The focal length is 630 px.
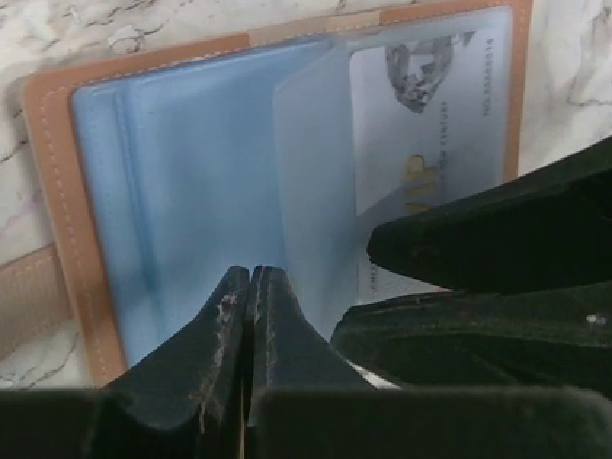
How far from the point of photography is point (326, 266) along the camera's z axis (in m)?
0.193

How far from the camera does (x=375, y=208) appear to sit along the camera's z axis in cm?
19.7

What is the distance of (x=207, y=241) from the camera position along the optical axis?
0.551 ft

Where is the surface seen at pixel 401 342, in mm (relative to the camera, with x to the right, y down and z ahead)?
(23, 27, 156)

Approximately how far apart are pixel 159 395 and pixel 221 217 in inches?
3.75

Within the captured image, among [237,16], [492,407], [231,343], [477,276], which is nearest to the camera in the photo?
[492,407]

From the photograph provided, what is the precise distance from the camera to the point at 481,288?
187mm

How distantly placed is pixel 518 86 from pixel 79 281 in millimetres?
159

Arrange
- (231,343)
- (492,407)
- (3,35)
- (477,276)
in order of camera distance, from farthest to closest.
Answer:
(477,276)
(3,35)
(231,343)
(492,407)

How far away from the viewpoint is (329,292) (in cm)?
19.7

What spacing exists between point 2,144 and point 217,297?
0.205ft

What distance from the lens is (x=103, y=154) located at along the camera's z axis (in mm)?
143

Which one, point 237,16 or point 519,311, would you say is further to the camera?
point 237,16

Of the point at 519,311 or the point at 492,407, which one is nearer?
the point at 492,407

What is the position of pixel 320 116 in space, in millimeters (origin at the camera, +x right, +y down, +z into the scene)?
(4, -32, 175)

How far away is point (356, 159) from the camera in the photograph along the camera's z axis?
0.615 feet

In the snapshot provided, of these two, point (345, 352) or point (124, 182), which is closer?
point (124, 182)

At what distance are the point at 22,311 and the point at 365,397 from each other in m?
0.138

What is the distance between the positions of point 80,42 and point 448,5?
11.2cm

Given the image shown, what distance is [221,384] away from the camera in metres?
0.082

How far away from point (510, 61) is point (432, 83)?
3.6 cm

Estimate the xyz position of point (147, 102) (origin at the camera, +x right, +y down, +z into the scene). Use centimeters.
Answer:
(-3.7, -3.0, 14.4)

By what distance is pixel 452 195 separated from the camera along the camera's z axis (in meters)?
0.213
